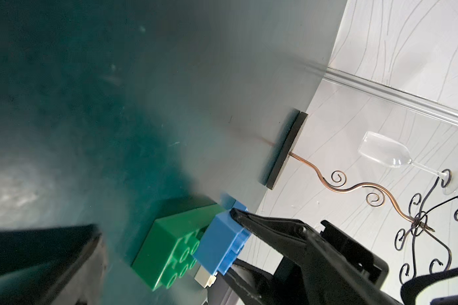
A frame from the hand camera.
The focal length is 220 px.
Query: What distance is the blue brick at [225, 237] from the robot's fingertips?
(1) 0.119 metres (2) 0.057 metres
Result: 2
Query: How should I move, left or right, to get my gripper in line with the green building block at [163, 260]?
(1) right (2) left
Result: 2
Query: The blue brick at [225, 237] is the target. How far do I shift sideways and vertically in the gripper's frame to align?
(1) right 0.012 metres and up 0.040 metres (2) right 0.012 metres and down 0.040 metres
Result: 2
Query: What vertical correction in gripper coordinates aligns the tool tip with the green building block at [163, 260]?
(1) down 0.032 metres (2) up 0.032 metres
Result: 1
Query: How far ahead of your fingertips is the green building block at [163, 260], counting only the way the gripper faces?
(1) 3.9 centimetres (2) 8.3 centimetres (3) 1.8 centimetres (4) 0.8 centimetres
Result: 3
